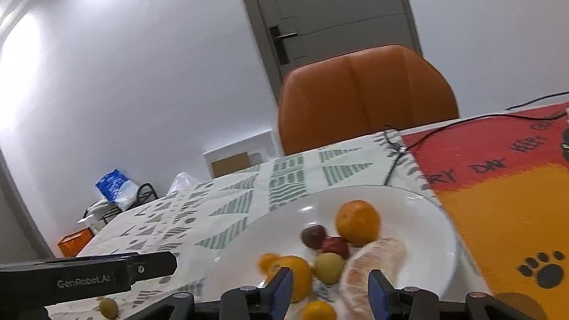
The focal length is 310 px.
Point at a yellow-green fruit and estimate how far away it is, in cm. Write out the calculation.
Position in the image: (328, 265)
Endpoints: (323, 282), (332, 253)
Span in pixels = sqrt((332 - 323)^2 + (282 - 253)^2) = 30 px
Real span: about 2.5 cm
Distance = focal length * real span / span in pixels = 310 * 2.5 / 30 = 25.8 cm
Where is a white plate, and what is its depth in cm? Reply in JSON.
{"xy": [410, 218], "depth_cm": 26.1}
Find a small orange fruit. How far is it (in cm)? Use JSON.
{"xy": [319, 317], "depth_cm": 19.8}
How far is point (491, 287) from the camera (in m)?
0.21
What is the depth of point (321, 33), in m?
1.52
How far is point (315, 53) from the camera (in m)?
1.56
